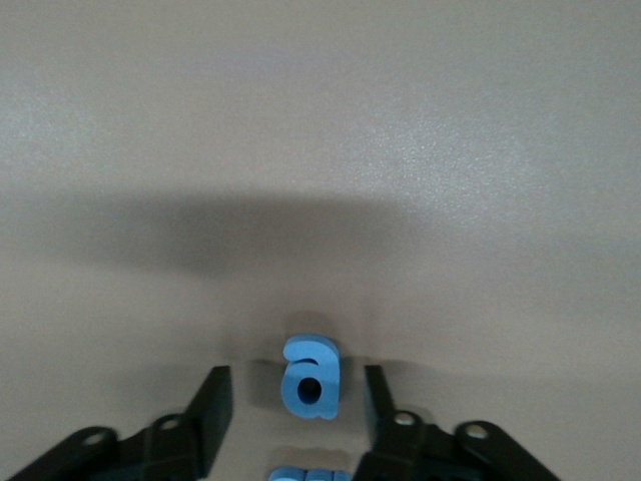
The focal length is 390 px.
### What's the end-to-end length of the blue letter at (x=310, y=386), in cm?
approximately 3.3 cm

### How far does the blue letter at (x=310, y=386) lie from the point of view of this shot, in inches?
approximately 6.3 in

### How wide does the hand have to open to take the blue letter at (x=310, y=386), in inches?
approximately 0.8 in

